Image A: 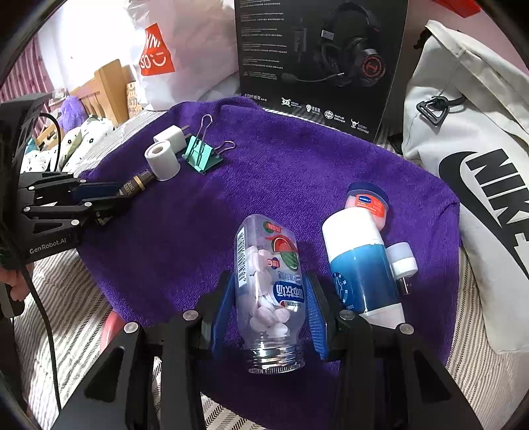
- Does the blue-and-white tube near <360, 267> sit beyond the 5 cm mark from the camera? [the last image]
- yes
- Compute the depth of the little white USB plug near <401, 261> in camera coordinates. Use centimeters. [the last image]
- 10.7 cm
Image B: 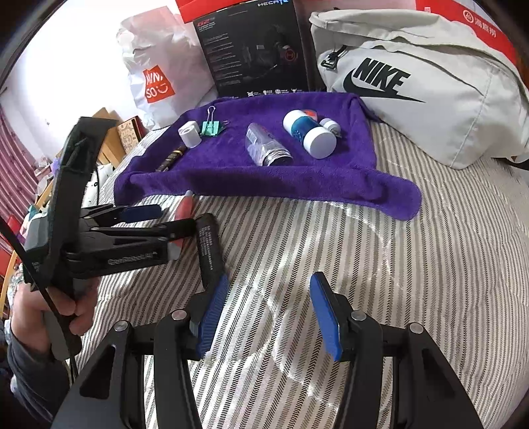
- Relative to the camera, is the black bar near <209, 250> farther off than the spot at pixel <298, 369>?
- yes
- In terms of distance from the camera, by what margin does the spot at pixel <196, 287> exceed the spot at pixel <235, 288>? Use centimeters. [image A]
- 2.4 cm
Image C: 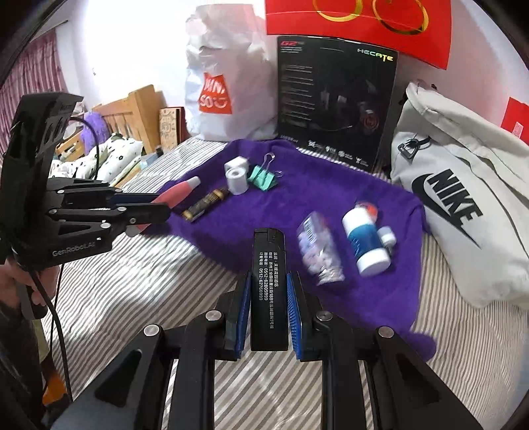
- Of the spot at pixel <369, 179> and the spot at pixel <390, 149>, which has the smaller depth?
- the spot at pixel <369, 179>
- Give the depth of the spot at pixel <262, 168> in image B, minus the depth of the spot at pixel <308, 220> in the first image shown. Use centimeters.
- 3.1 cm
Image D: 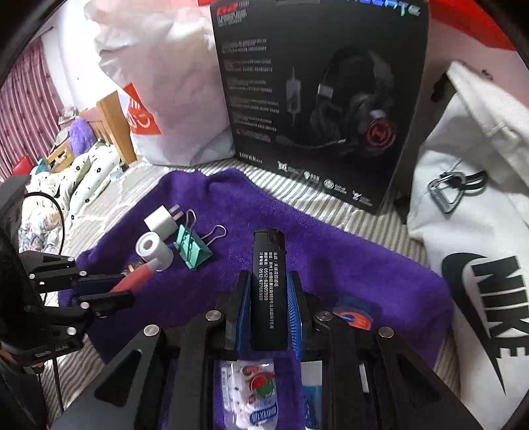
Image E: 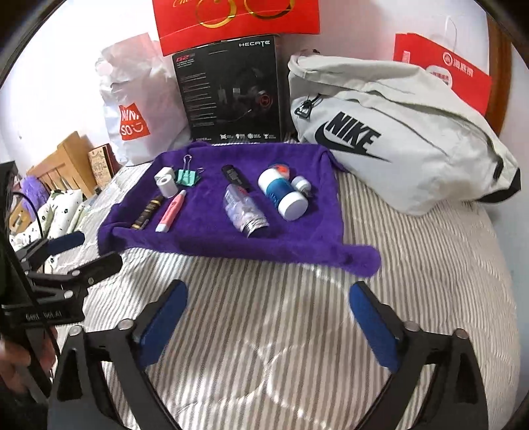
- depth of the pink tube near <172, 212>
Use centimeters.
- 28.6 cm
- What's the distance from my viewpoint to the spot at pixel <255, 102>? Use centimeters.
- 35.9 cm
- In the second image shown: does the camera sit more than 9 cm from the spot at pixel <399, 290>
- yes
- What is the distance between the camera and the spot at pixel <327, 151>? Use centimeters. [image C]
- 36.8 cm
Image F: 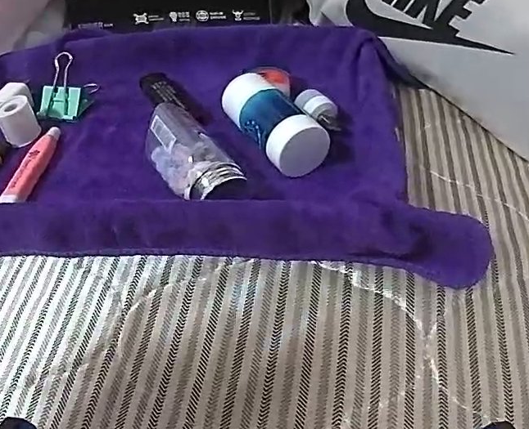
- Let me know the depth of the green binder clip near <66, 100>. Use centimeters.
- 36.6 cm
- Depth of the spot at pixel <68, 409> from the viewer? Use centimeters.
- 21.1 cm
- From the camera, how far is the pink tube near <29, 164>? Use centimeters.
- 31.8 cm
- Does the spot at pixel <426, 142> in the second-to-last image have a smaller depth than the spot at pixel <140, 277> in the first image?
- no
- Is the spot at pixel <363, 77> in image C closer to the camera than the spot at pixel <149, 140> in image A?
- no
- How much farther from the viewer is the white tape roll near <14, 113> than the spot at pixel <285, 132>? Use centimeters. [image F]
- 5.5 cm
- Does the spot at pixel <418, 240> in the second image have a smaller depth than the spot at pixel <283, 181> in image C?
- yes
